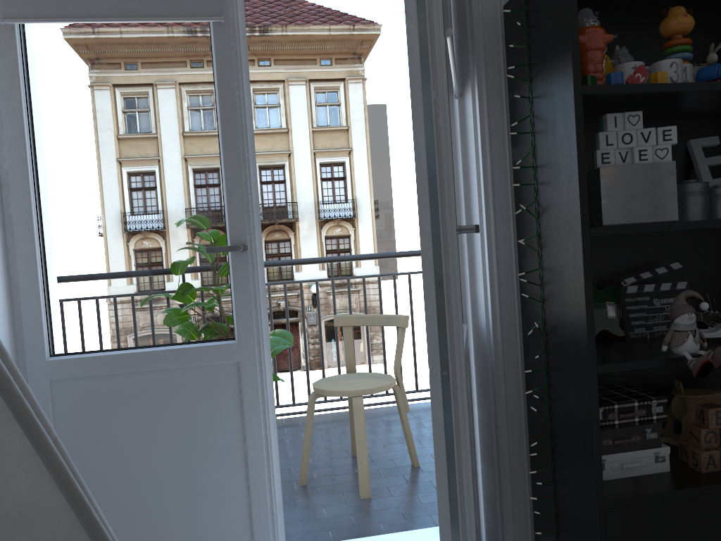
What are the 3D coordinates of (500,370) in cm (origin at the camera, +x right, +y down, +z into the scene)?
(39, 26, 171)

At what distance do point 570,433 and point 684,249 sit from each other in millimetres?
679

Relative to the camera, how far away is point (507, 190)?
1.70 metres

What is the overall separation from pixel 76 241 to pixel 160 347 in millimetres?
363

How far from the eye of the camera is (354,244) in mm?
24359

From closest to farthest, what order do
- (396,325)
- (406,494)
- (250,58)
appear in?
(406,494)
(396,325)
(250,58)

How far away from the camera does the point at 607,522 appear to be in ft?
4.54

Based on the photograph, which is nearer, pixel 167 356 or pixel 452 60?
pixel 452 60

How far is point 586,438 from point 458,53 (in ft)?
3.59

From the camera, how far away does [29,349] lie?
166 cm

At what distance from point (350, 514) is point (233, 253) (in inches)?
49.5

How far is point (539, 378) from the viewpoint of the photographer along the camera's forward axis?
161 centimetres

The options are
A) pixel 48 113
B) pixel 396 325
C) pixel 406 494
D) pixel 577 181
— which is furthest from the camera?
pixel 396 325

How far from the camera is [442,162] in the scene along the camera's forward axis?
1260mm

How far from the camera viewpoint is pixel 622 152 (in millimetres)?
1434

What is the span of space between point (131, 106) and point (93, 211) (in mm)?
303

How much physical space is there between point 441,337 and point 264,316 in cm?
69

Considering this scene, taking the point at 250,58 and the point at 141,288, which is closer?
the point at 141,288

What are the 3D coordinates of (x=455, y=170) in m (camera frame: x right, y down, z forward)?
(0.27, -0.30, 1.78)

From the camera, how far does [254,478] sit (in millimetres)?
1767

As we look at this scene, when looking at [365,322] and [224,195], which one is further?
[365,322]

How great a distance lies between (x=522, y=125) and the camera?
63.0 inches

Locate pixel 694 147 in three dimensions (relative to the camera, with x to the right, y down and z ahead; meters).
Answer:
(0.93, -0.36, 1.73)
